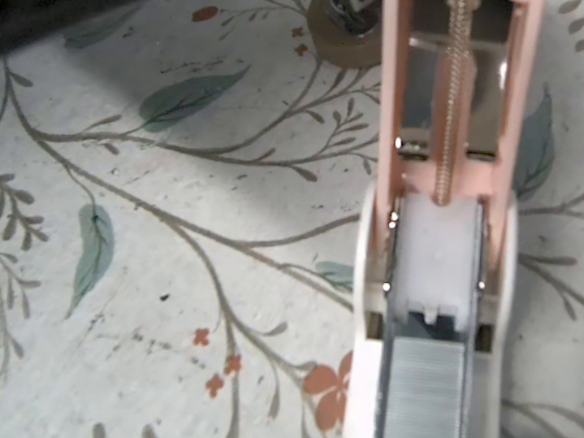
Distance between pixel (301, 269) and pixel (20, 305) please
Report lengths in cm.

approximately 6.7 cm

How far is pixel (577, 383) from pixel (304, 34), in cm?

approximately 11.2 cm

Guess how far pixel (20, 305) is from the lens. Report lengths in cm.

approximately 14.8 cm

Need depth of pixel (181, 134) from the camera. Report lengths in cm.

approximately 15.6 cm

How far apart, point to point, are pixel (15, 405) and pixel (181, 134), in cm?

approximately 6.7 cm

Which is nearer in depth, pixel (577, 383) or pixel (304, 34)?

pixel (577, 383)

